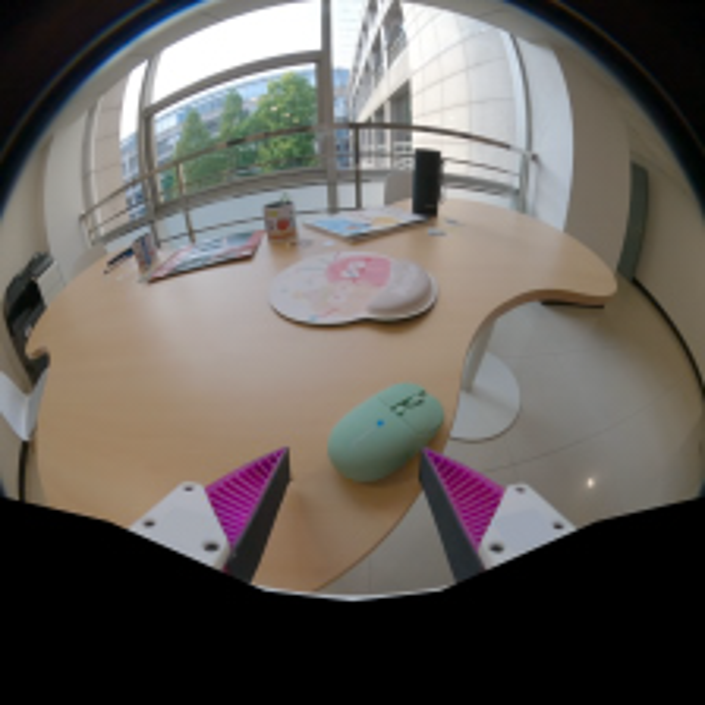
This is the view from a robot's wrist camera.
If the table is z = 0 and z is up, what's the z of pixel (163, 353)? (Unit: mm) 0 mm.
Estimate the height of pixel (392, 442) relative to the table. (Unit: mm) 31 mm.
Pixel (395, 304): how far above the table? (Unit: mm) 18 mm.
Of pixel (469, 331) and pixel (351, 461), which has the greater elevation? Pixel (351, 461).
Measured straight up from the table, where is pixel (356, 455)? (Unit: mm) 28 mm.
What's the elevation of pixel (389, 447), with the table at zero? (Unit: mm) 30 mm.
